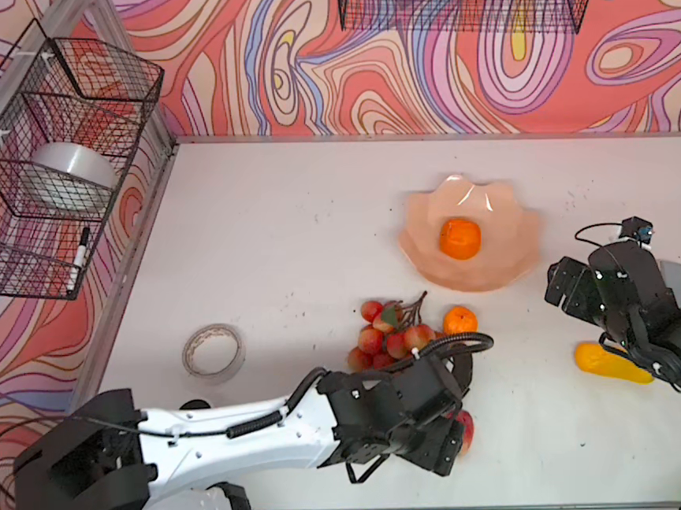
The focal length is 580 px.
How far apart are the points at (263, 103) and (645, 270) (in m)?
0.871
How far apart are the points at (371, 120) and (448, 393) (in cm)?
73.2
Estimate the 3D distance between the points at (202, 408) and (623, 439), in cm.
62.3
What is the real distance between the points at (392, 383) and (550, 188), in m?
0.627
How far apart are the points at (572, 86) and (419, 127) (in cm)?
33.3
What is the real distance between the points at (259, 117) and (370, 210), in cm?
34.0
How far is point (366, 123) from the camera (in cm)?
125.3
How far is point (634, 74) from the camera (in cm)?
117.8
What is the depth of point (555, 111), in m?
1.240
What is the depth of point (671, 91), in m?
1.208
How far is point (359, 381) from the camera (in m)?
0.607
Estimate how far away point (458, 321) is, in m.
0.927
